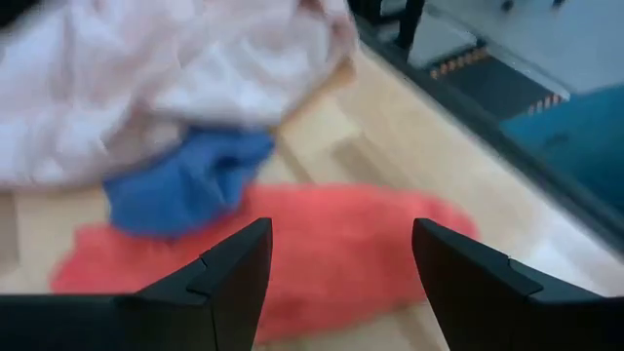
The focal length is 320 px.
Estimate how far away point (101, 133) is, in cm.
15.0
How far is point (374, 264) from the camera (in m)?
0.125
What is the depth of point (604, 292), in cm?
13.5
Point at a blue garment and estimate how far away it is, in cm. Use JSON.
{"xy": [185, 179], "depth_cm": 13.7}
